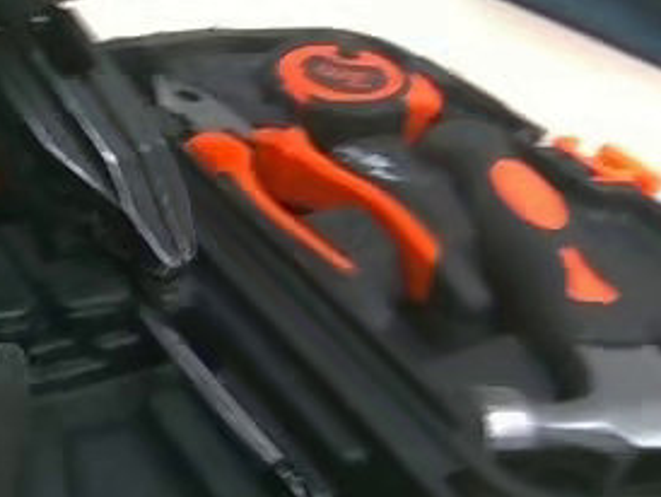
Q: How far is point [575, 112] from me, looking through this camera?
A: The range from the camera to point [575, 112] is 46.5cm.
Q: What's the distance to point [92, 452] from the camera position?
A: Point [92, 452] appears at a camera distance of 20.2cm.
Q: Which sits further from the lens, point [220, 30] or point [25, 240]?
A: As for point [25, 240] and point [220, 30], the farther away is point [220, 30].
Q: How much is the distance from point [59, 179] to point [92, 452]?
A: The segment joining point [59, 179] and point [92, 452] has a length of 7.2cm.
